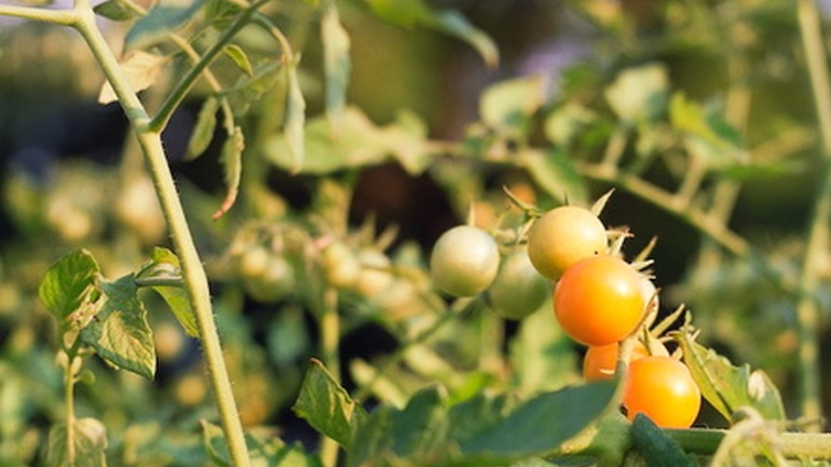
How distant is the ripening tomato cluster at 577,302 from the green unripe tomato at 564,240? Somewhere around 19 millimeters.
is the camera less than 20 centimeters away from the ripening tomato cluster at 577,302 No.
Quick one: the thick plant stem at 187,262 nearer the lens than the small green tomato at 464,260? Yes.
